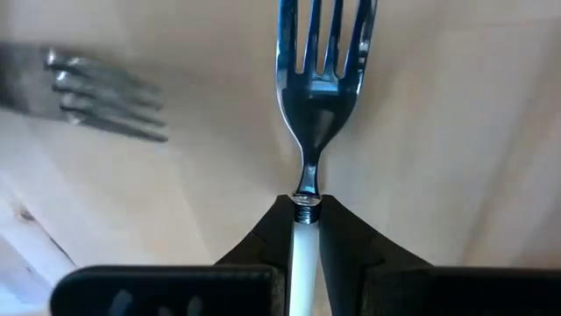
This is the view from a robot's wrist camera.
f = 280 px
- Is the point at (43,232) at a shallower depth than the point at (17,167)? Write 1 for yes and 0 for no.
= 0
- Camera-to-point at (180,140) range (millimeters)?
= 96
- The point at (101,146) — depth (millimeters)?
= 96
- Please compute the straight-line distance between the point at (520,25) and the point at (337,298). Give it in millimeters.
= 91
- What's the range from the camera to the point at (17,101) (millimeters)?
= 86
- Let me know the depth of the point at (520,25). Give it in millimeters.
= 77
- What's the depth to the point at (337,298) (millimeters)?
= 80
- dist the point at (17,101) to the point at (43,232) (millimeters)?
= 65
